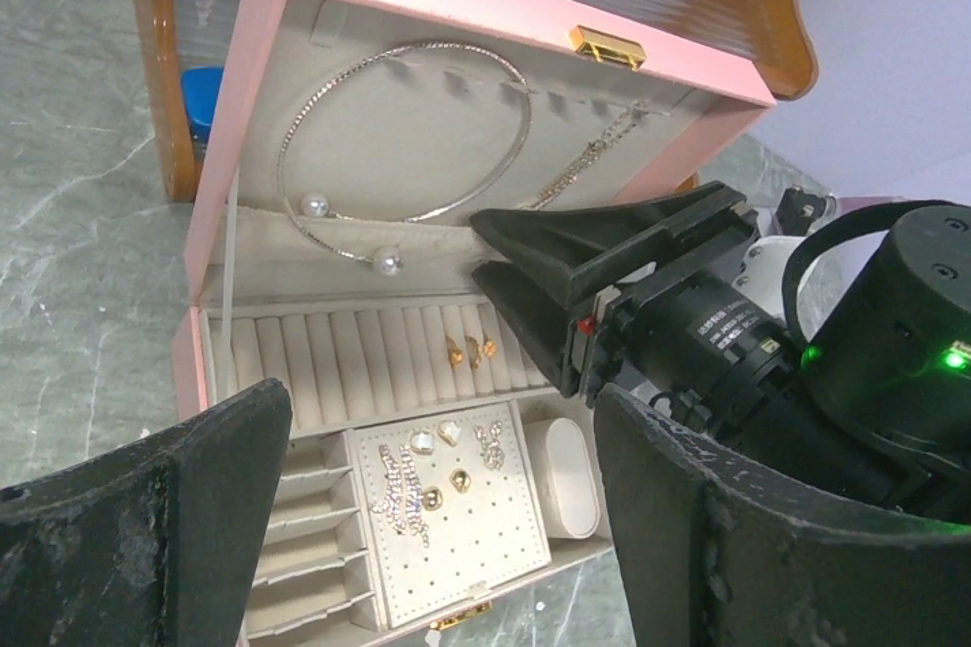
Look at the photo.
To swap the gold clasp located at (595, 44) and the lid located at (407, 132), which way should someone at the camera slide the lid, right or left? right
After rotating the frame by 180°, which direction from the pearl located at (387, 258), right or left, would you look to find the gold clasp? left
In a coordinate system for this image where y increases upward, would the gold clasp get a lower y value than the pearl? no
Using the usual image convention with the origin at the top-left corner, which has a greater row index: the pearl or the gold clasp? the pearl
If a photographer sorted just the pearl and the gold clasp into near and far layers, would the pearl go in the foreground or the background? the background
